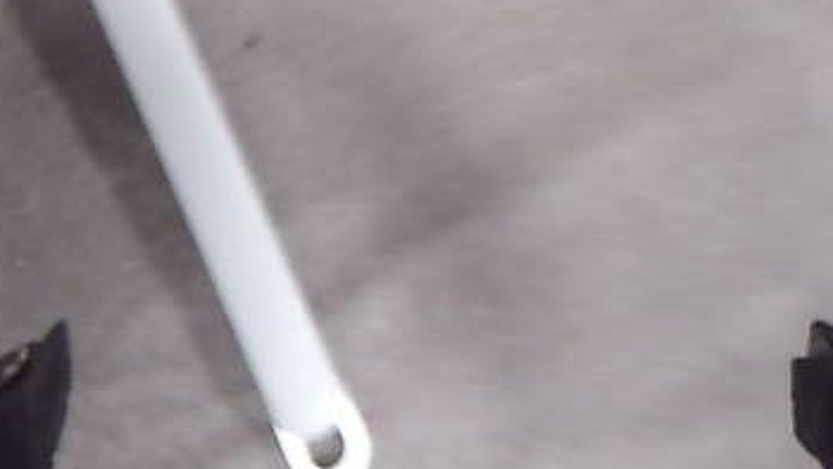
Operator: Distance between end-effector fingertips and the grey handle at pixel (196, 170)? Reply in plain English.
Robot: Distance from the claw tips to the grey handle at pixel (196, 170) is estimated at 13.3 cm.
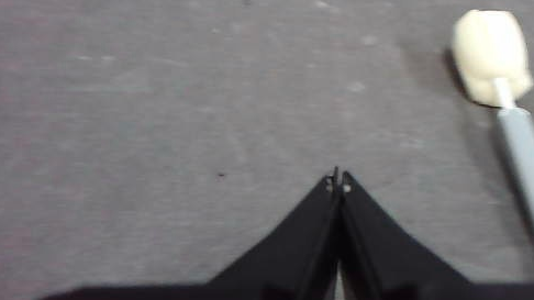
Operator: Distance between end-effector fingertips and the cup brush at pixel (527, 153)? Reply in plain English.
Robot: Distance from the claw tips to the cup brush at pixel (527, 153) is estimated at 22.7 cm.
